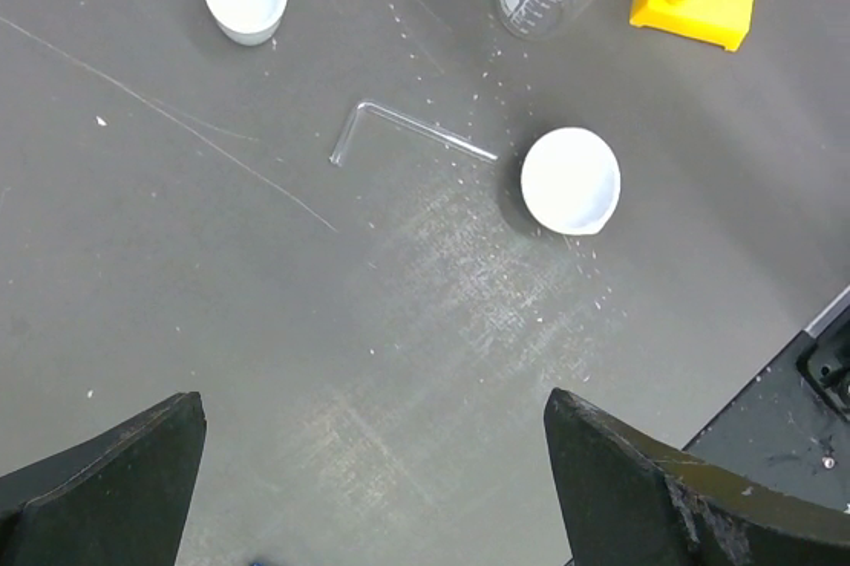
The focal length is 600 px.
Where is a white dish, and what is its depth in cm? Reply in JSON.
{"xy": [568, 176], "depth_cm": 37.4}
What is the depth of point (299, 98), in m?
0.366
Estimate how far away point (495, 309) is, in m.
0.384
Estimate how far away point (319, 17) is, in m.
0.367
